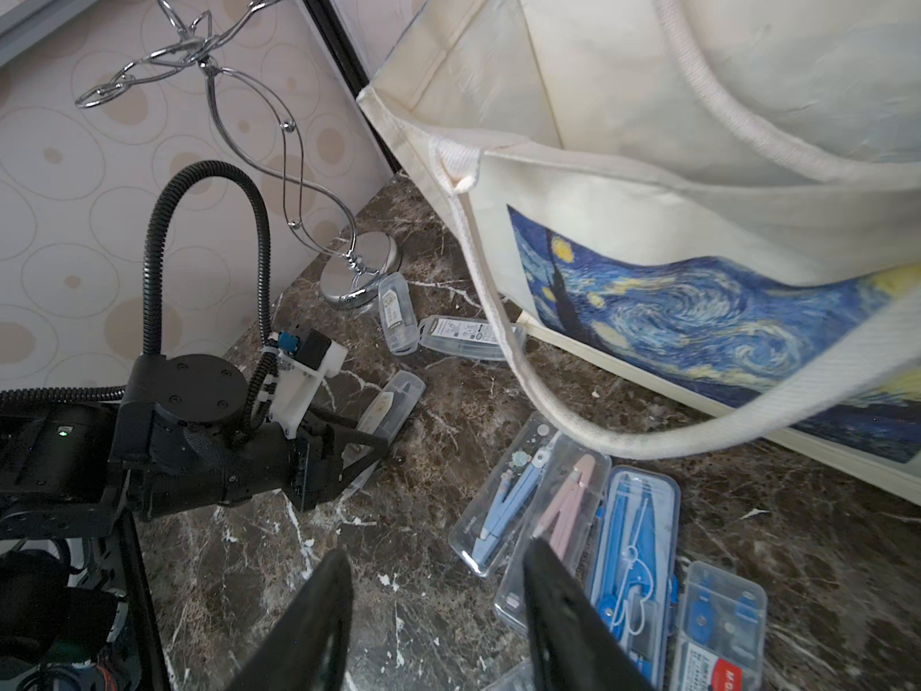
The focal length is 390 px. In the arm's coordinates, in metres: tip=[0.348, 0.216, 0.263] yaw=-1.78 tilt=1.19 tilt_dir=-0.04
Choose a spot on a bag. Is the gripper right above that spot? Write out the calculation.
Bag: at (769, 274)
Going straight down, the gripper lands at: (573, 647)
Error right in the image: about 0.128 m
Error up in the image: about 0.106 m
Image right, in the arm's axes = (cos(yaw), sin(yaw)) = (cos(-1.78), sin(-1.78)) = (-0.208, -0.978)
Image up, in the arm's axes = (-sin(yaw), cos(yaw)) = (0.978, -0.208)
Move = error right * image right + error up * image up = 0.128 * (-0.208, -0.978) + 0.106 * (0.978, -0.208) = (0.077, -0.147) m
Target = tip + move = (0.348, 0.216) + (0.077, -0.147) = (0.425, 0.069) m
Length of the move = sqrt(0.077^2 + (-0.147)^2) = 0.166 m
Lined up (within 0.02 m)? 0.166 >= 0.02, so no
